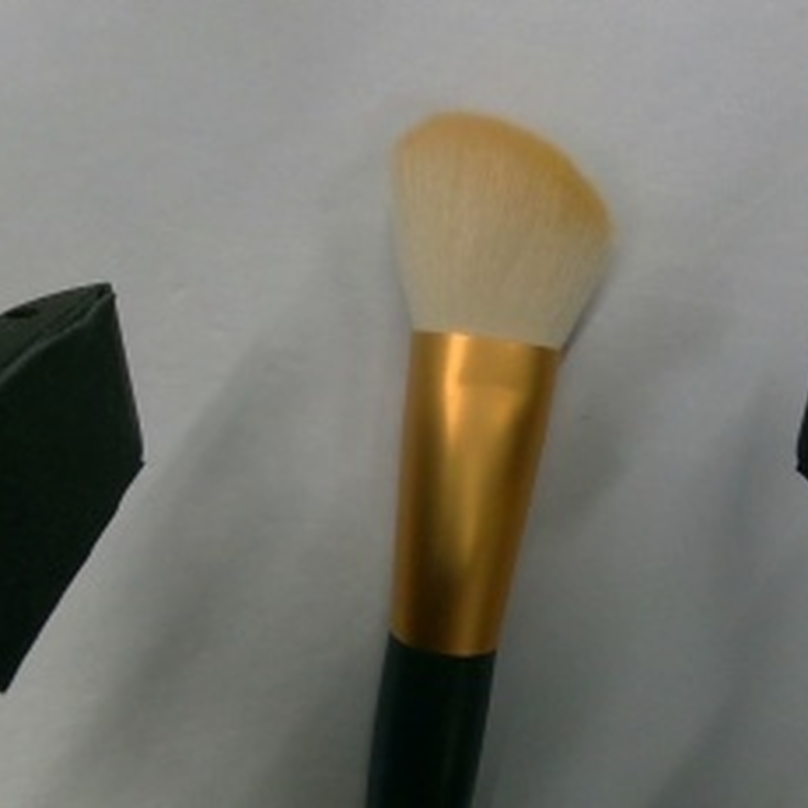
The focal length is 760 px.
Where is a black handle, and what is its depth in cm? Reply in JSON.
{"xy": [435, 683], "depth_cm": 11.6}
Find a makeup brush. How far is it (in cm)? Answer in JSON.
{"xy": [501, 211], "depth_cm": 12.3}
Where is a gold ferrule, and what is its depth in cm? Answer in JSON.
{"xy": [480, 386], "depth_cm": 11.4}
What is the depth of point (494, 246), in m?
0.124
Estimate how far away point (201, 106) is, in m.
0.127
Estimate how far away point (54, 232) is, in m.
0.129
